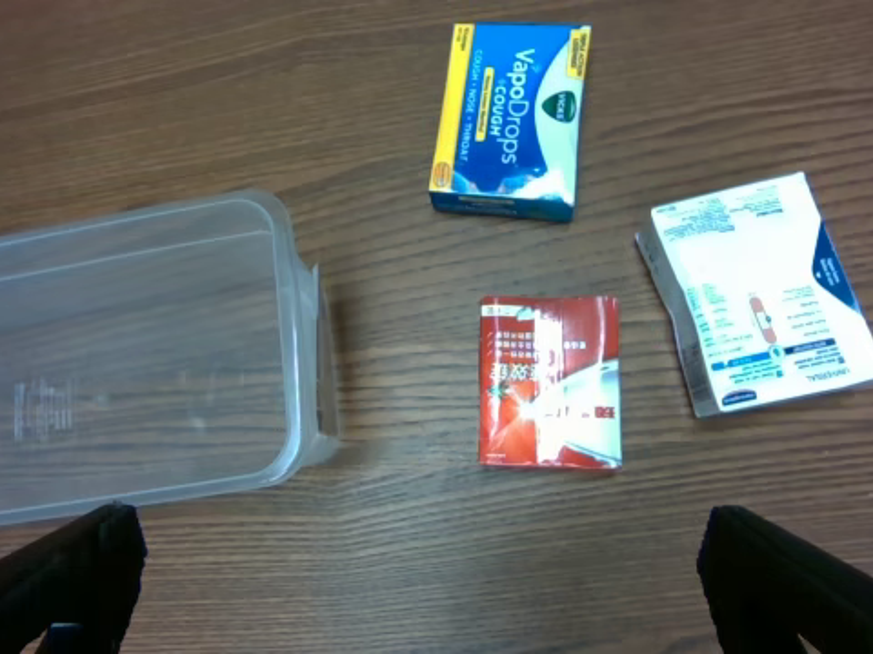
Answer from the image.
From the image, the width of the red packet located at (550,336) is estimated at 6.7 centimeters.
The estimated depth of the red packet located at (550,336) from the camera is 30.2 centimeters.
